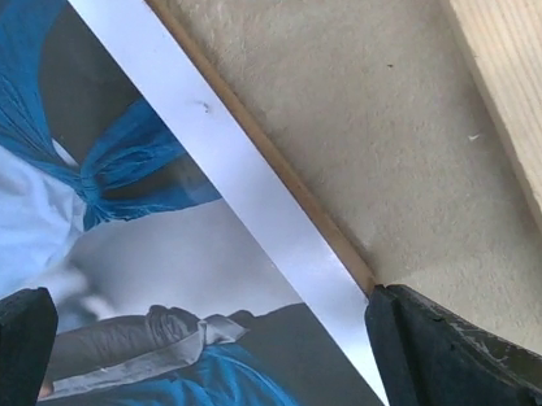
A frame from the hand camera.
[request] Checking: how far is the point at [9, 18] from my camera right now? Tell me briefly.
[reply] Approximately 13.4 cm.
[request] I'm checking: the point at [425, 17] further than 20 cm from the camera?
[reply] No
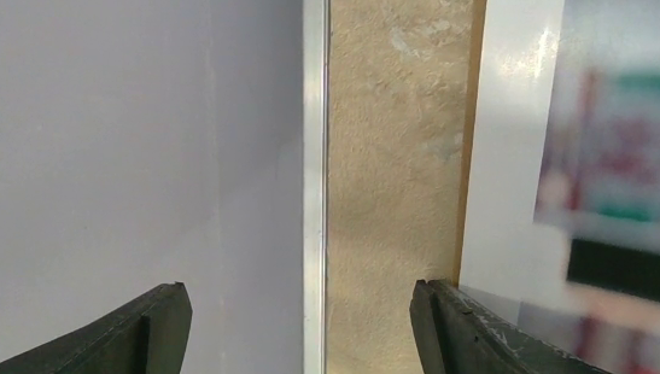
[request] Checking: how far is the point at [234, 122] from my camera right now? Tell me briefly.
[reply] Approximately 19.0 cm.
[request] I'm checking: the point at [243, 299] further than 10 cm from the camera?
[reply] Yes
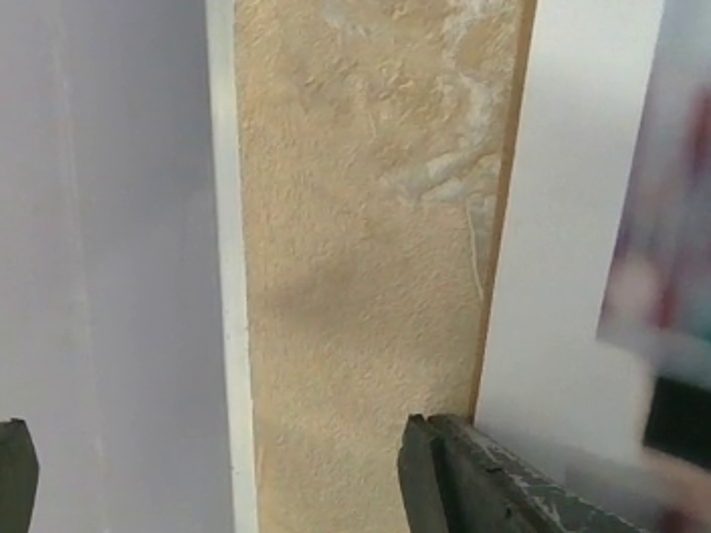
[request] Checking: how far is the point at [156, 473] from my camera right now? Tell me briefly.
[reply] Approximately 22.4 cm.
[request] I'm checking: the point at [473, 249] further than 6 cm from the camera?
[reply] Yes
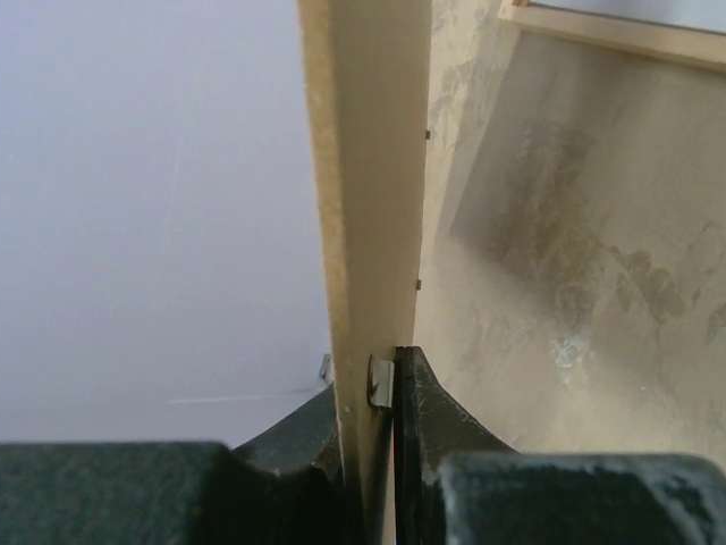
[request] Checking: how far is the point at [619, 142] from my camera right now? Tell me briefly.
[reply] Approximately 36.7 cm.
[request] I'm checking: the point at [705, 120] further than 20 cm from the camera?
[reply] Yes
